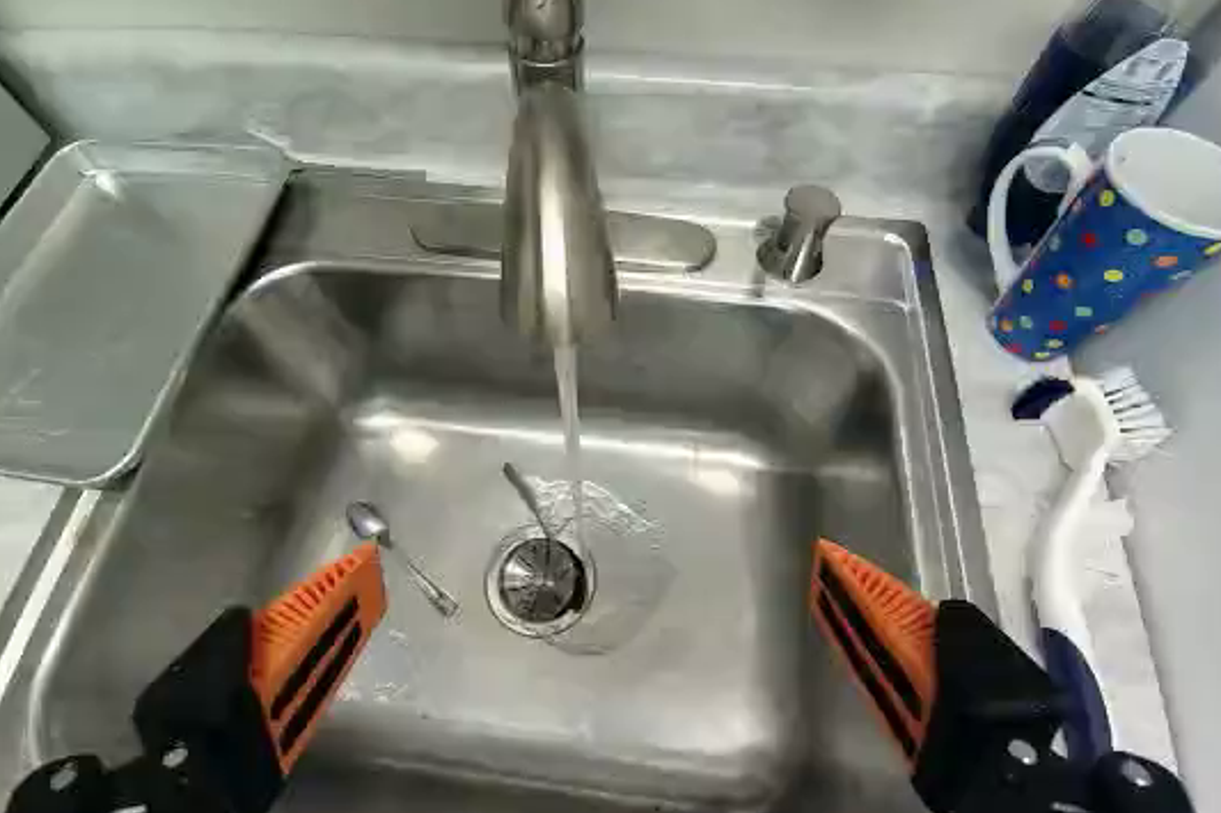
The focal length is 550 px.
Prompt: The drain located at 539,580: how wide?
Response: Around 10.8 cm, I'd say.

